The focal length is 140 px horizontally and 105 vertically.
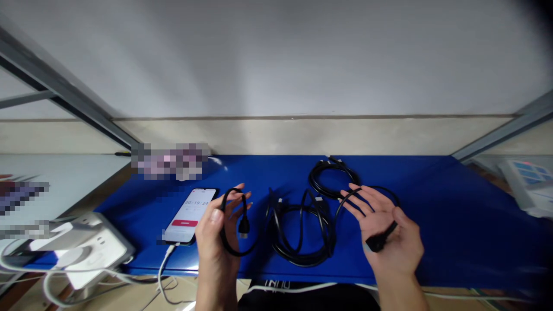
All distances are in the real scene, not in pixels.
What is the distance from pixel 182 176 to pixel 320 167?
0.421 m

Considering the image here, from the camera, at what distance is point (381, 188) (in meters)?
0.253

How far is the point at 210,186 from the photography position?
405 mm

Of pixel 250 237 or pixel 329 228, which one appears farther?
pixel 329 228

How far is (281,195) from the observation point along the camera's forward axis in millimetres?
369

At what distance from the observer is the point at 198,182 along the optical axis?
41.8 centimetres

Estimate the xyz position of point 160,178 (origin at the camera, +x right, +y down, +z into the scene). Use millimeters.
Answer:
(-327, 83, 385)

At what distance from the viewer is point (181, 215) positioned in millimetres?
331

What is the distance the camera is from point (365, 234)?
0.255 meters

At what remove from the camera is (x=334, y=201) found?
1.139 feet

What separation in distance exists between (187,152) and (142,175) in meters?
0.134

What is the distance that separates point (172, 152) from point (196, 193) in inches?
6.81

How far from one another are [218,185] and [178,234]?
16.6 cm

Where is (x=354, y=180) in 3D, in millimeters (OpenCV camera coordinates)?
(223, 92, 388)

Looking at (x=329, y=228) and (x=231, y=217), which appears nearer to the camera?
(x=231, y=217)

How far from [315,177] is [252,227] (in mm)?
233

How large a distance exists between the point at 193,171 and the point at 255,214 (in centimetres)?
27.1

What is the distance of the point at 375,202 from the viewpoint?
0.261 m

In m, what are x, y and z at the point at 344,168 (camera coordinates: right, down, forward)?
(0.200, 0.049, 0.398)

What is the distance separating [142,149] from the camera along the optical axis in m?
0.504
